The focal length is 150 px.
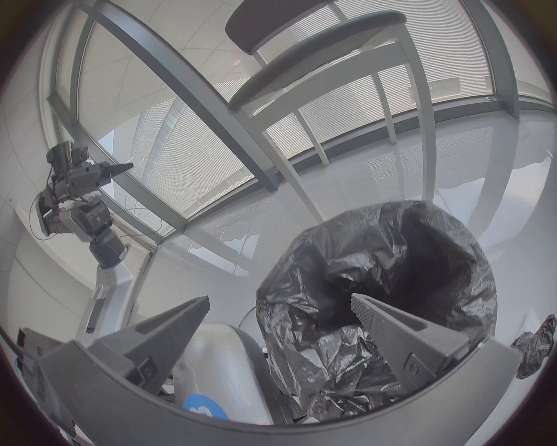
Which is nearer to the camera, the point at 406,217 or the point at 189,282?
the point at 406,217

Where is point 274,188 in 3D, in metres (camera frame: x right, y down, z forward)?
(-0.020, -0.190, 0.811)

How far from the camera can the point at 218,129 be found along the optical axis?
1.915 feet

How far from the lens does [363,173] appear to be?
1.681 ft

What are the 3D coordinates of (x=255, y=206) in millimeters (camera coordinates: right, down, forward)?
(-127, -95, 856)

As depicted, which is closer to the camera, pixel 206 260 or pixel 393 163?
pixel 393 163

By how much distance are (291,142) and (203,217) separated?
1.058 m

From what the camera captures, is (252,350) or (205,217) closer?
(252,350)

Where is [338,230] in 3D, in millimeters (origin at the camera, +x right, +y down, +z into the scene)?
(69, 9, 165)

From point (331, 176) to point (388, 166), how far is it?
0.235 metres

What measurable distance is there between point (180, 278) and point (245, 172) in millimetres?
917

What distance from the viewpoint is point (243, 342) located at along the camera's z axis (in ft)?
0.631

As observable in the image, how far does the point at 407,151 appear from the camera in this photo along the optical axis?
16.97 inches

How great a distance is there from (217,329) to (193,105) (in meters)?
0.794

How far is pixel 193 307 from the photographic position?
0.225 ft

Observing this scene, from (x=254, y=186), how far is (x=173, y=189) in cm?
85.3

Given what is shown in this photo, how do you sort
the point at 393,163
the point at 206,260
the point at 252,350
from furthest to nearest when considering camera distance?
the point at 206,260, the point at 393,163, the point at 252,350

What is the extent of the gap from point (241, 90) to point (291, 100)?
0.304ft

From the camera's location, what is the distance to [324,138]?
677 millimetres

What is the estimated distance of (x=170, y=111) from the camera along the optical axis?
2.108 feet

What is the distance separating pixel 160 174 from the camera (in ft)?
3.499

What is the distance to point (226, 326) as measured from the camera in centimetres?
22.2

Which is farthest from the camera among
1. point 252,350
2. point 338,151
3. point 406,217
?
point 338,151
